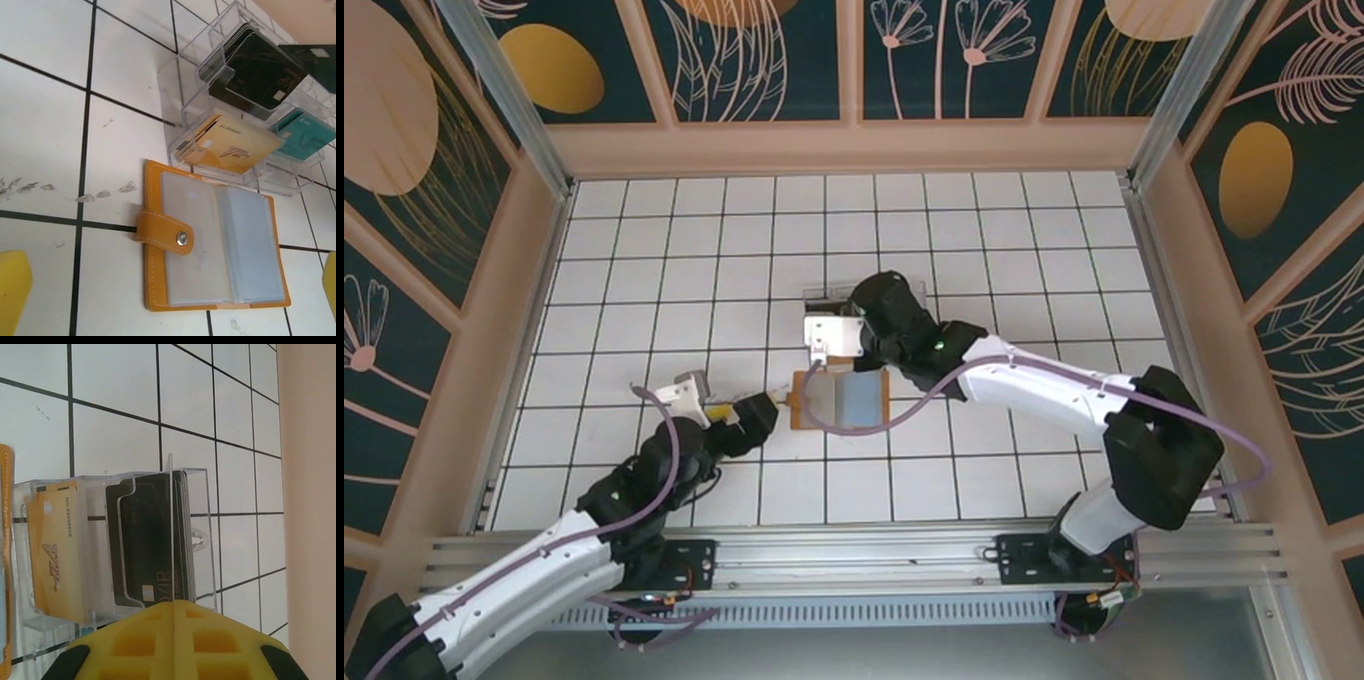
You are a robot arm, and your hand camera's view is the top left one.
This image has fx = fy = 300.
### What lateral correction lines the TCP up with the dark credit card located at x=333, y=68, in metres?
0.13 right

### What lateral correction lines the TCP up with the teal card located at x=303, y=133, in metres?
0.13 right

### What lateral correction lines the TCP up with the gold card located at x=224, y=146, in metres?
0.04 right

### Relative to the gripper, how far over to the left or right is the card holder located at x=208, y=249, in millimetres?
25 right

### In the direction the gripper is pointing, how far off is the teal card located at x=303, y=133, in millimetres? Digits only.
217

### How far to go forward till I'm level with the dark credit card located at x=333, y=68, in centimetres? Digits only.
18

